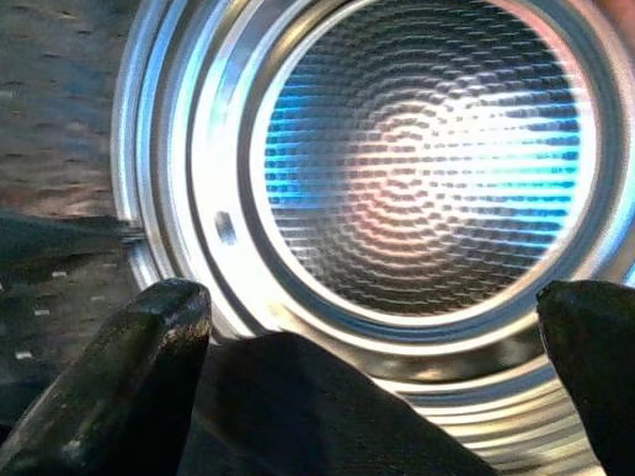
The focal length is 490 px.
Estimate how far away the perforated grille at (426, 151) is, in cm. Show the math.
True size ≈ 30.1 cm
Endpoints: (296, 260), (550, 49)
Size in pixels = √((550 - 296)² + (260 - 49)²) = 330 px
Depth = focal length × true size / size in pixels = 490 × 30.1 / 330 = 44.7 cm
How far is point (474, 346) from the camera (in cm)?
42.4
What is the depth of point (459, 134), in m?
0.444
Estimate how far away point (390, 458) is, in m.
0.099
